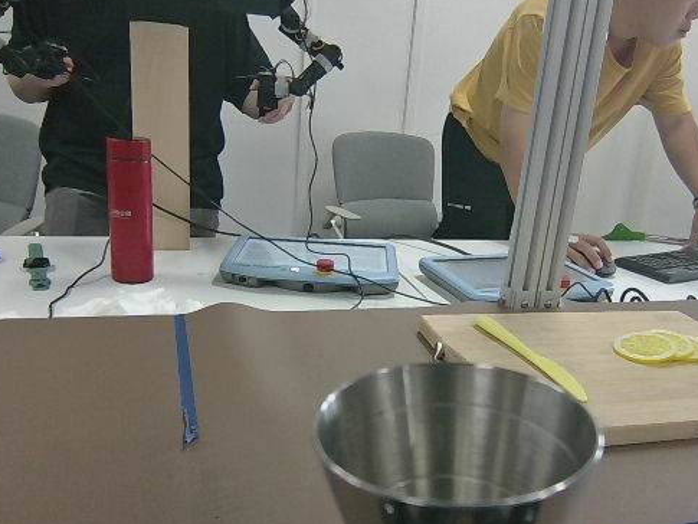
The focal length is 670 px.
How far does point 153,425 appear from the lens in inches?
19.18

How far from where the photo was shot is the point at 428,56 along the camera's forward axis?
263.7cm

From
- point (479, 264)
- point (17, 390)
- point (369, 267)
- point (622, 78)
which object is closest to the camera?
point (17, 390)

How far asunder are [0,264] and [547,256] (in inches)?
34.43

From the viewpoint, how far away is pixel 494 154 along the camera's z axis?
1811mm

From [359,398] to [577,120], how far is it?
0.589 meters

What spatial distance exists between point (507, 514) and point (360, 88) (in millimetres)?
2538

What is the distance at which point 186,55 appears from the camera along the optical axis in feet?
3.927

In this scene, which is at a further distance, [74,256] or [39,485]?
[74,256]

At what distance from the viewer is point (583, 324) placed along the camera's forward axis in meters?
0.695

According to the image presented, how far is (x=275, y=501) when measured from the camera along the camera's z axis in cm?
41.1

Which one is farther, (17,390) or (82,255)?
(82,255)

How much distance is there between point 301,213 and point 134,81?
1.498m

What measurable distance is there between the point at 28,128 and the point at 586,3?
1.749 metres

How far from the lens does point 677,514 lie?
1.372 feet

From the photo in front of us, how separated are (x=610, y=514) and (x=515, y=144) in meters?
1.226

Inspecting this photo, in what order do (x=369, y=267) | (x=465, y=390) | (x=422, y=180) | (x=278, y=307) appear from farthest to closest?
(x=422, y=180) > (x=369, y=267) > (x=278, y=307) > (x=465, y=390)

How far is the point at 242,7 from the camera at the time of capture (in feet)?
3.900

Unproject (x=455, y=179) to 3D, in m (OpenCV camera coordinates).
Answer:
(0.304, -0.236, 1.906)

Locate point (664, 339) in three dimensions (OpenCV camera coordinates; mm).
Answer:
(314, 76, 645)

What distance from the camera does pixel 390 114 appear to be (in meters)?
2.661

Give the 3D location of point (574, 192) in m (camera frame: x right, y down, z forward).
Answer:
(0.253, -0.078, 0.740)

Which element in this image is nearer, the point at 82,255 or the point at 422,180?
the point at 82,255
